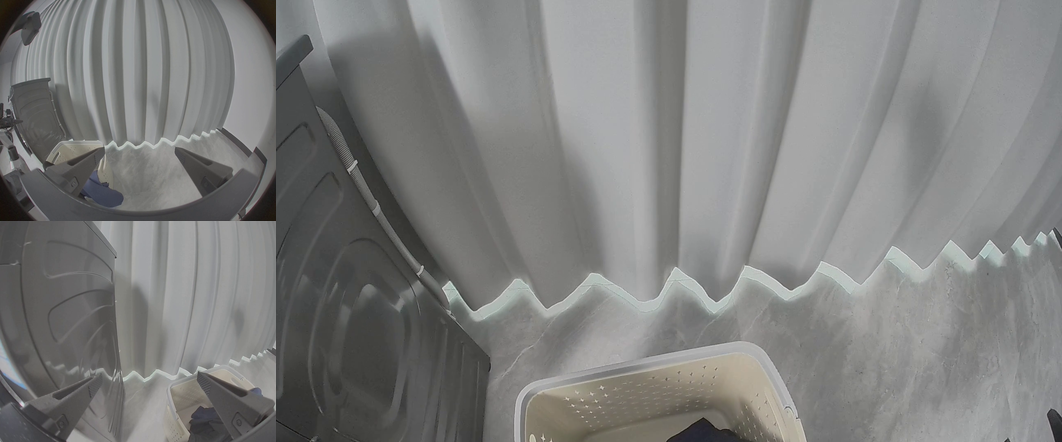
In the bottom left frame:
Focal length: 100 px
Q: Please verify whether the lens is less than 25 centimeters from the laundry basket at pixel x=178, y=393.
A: nope
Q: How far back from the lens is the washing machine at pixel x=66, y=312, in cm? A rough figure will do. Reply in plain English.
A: Along the camera's viewing axis, the washing machine at pixel x=66, y=312 is 13 centimeters out.
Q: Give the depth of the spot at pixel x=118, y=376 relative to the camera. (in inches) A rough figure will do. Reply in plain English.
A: The depth of the spot at pixel x=118, y=376 is 18 inches.
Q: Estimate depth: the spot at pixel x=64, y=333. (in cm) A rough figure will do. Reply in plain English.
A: The spot at pixel x=64, y=333 has a depth from the camera of 13 centimeters.
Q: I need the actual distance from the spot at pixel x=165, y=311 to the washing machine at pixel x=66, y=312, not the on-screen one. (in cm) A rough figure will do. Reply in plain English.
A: Going straight from the spot at pixel x=165, y=311 to the washing machine at pixel x=66, y=312 covers 60 centimeters.
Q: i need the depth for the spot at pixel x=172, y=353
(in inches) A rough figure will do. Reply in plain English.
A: The depth of the spot at pixel x=172, y=353 is 28 inches.
